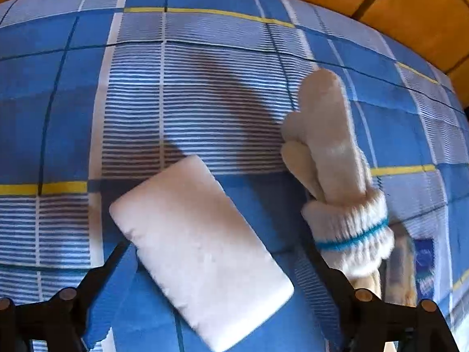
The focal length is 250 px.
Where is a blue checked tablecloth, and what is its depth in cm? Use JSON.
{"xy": [22, 119], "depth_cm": 12.9}
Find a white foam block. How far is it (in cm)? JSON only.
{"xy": [200, 269], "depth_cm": 11.6}
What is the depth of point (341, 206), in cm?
12.0
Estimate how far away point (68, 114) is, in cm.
13.8
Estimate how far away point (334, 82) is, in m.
0.117
